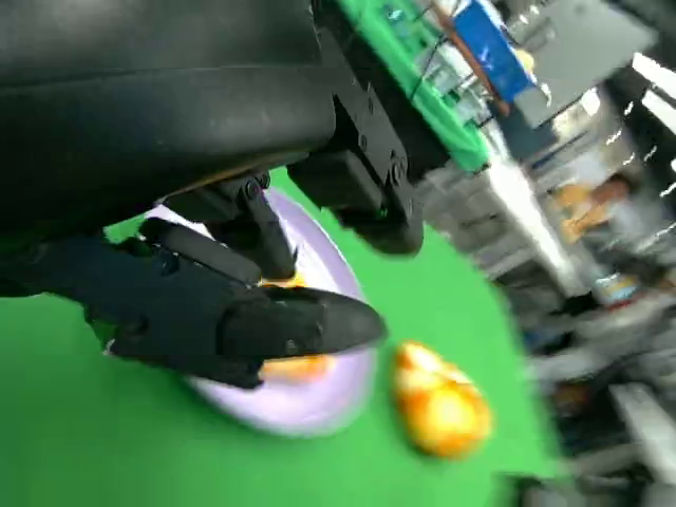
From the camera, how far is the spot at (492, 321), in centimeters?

Around 66.6 centimeters.

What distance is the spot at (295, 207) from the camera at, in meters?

Around 0.361 meters.

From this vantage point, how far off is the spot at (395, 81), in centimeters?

Around 86.9 centimeters.

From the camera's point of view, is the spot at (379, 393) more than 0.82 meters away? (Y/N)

N.

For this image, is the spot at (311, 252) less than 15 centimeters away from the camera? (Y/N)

N.

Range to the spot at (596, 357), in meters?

Around 2.428 meters.

